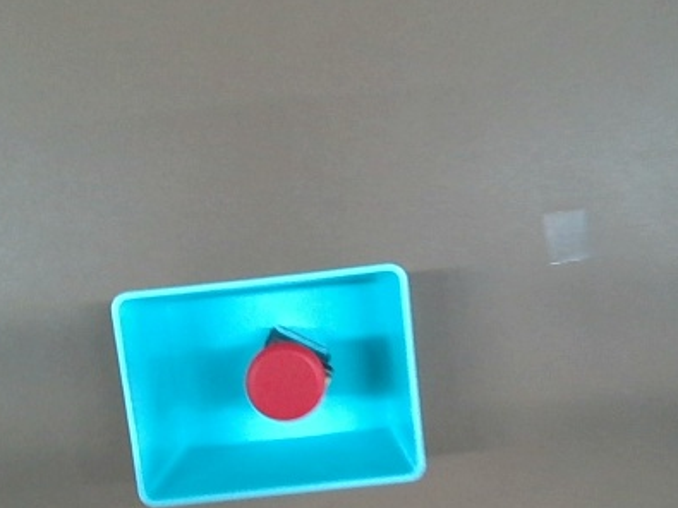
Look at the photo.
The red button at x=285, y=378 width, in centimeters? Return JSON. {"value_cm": 4.0}
